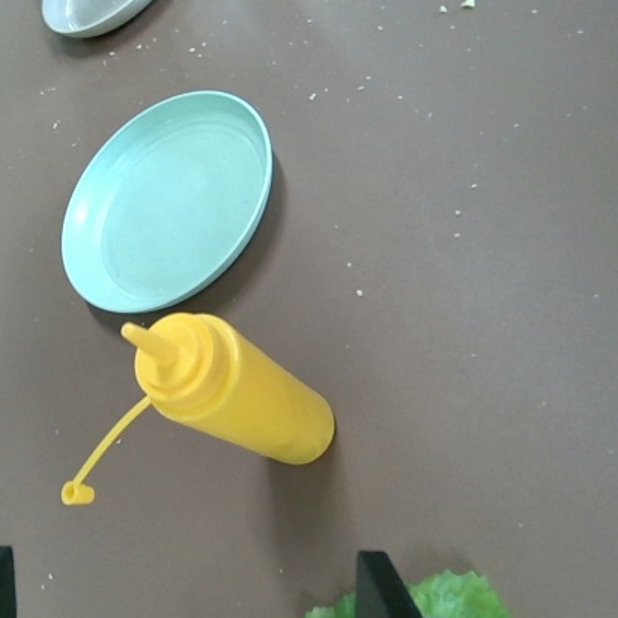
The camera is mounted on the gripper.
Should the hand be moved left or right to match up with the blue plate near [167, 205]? Left.
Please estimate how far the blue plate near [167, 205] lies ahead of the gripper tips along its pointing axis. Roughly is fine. Approx. 34 cm.
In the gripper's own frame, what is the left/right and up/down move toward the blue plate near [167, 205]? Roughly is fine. Left by 4 cm and up by 14 cm.
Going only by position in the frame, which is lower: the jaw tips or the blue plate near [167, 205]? The jaw tips.
